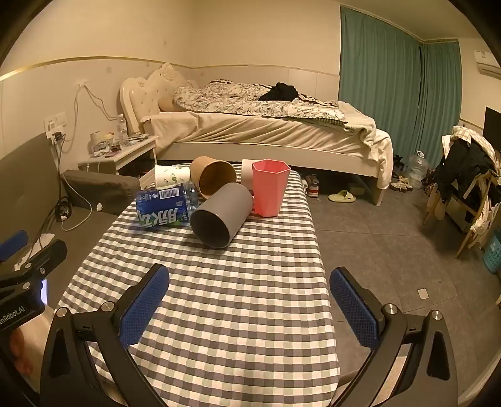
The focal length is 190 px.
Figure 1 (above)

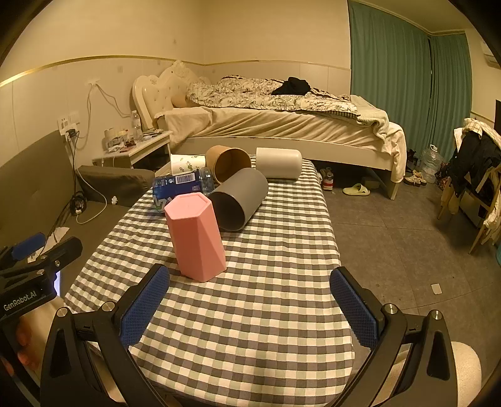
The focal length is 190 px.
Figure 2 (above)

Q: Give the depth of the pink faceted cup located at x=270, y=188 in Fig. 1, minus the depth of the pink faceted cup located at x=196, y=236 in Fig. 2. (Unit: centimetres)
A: 13.4 centimetres
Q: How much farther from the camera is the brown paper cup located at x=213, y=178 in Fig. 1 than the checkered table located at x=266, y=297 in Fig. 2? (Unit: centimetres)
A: 24.0 centimetres
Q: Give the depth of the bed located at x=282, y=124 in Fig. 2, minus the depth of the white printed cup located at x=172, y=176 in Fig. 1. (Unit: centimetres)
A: 79.1 centimetres
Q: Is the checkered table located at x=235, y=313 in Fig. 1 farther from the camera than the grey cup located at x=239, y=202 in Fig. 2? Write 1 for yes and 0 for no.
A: 0
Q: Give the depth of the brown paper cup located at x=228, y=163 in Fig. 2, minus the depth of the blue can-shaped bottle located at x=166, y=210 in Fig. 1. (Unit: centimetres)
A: 14.7 centimetres
